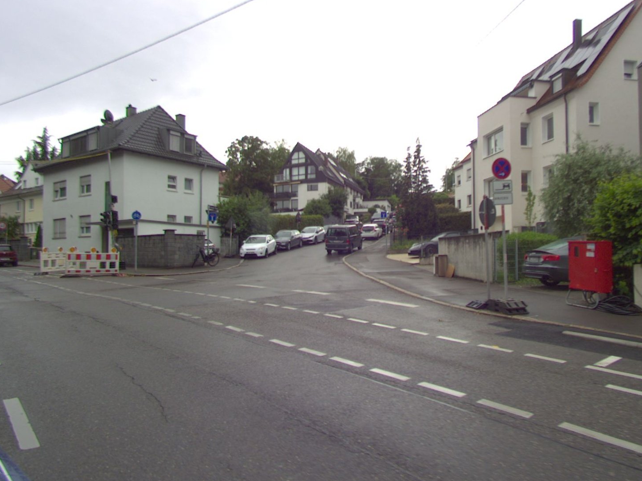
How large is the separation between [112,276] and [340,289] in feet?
42.2

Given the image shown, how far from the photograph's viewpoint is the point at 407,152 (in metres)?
35.9

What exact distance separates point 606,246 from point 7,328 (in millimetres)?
11061

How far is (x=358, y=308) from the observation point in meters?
9.47

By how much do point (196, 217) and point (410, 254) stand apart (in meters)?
18.3

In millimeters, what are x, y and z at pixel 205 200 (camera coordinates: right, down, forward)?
(-9192, -3150, 35988)

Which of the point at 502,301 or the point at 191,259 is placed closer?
the point at 502,301

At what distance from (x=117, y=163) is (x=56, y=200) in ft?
32.6

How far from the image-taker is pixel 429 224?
3385 centimetres

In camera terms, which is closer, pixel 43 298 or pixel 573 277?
pixel 573 277

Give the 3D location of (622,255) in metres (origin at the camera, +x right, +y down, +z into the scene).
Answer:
(5.69, 0.27, 8.02)

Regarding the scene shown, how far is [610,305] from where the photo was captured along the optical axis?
8058 millimetres

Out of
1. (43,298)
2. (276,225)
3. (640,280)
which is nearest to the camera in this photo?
(640,280)

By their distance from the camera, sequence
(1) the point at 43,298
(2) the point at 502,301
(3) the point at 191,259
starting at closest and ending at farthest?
1. (2) the point at 502,301
2. (1) the point at 43,298
3. (3) the point at 191,259

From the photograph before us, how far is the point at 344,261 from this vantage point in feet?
91.5

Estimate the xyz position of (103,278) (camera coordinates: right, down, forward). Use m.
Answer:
(-9.95, 1.69, 20.86)

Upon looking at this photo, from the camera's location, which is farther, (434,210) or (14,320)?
(434,210)

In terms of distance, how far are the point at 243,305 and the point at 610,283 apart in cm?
773

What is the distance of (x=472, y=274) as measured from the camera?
1453cm

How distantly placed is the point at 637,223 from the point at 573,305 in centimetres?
193

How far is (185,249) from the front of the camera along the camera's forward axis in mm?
23507

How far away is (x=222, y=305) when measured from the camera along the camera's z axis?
34.4 ft

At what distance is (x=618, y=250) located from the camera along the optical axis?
8.47 m
